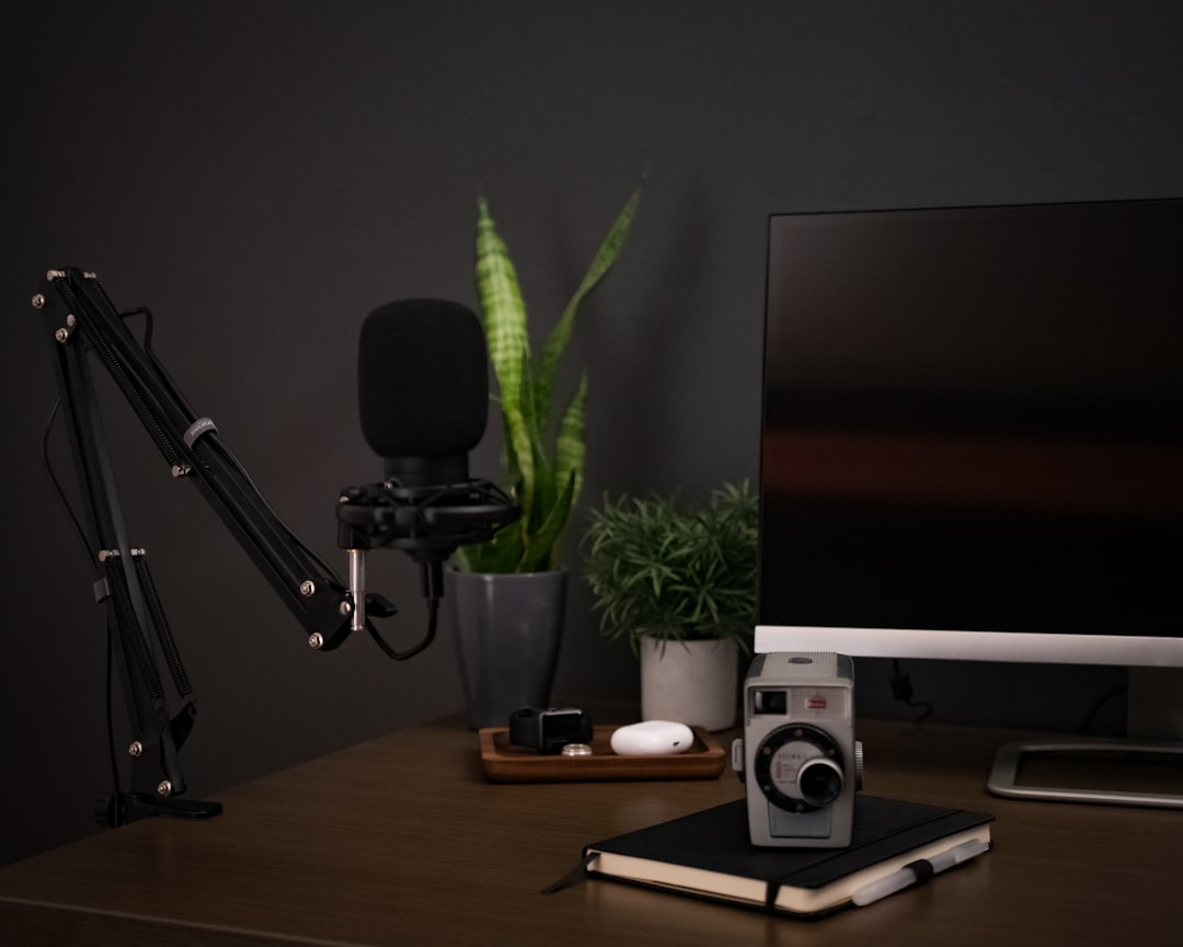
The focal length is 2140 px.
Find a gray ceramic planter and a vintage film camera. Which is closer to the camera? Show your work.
Gray ceramic planter: pixel (506, 639), depth ~ 177.1 cm
Vintage film camera: pixel (800, 749), depth ~ 133.6 cm
Depths: 133.6 < 177.1
Answer: vintage film camera
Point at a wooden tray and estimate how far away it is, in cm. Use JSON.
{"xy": [597, 763], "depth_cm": 158.9}
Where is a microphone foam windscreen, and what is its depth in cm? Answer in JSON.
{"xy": [423, 379], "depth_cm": 134.9}
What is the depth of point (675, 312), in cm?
193.4
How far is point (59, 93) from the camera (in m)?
2.276
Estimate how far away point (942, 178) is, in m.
1.817
